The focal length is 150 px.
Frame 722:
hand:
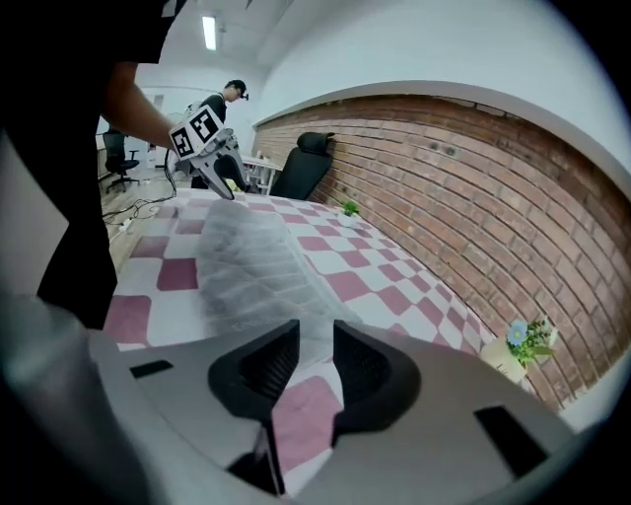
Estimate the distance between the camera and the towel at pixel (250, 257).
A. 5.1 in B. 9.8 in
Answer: B
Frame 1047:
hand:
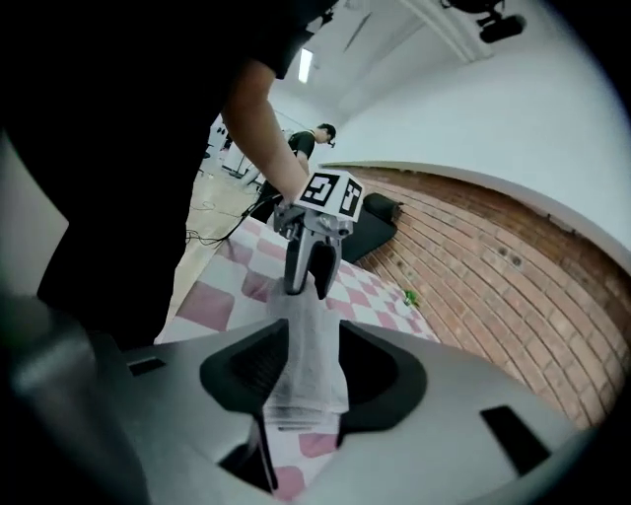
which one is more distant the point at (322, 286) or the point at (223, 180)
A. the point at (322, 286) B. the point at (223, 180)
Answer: B
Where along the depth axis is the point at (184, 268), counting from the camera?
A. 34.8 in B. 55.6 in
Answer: A
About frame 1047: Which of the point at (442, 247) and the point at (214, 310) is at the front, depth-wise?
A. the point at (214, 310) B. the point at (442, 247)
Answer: A
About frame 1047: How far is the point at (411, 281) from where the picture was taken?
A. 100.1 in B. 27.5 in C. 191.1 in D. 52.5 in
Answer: B
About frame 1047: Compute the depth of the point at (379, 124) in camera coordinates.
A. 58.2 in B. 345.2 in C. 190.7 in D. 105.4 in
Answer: A
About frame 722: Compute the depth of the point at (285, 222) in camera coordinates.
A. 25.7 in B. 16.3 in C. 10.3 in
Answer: B
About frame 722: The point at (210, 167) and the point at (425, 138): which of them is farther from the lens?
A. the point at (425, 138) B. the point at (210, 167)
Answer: A
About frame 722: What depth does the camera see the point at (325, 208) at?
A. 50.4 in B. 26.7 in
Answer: B
